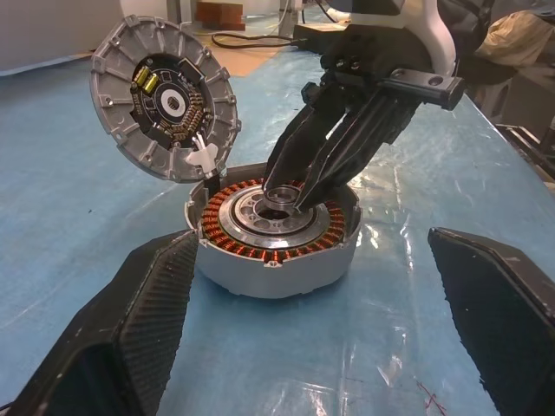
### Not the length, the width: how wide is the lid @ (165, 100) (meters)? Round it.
Just about 0.09 m.

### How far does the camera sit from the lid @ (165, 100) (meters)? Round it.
It's roughly 0.19 m from the lens.

